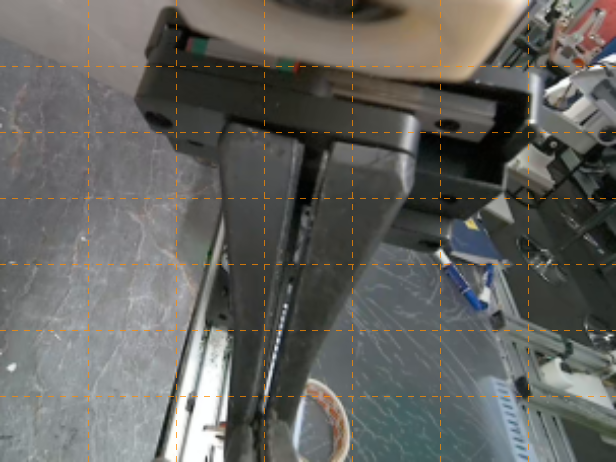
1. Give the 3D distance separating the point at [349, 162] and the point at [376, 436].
Just about 490 millimetres.
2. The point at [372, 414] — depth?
I'd estimate 527 millimetres.
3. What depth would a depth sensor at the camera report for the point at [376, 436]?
Roughly 513 millimetres.
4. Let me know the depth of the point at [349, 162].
93 millimetres or so.
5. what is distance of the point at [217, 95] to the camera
Around 97 millimetres.
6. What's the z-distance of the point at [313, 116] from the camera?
Estimated at 95 millimetres.
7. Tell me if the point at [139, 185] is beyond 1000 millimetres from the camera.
no
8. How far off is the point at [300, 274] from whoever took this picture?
Approximately 96 millimetres.
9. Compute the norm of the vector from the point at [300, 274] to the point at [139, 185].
About 531 millimetres apart.
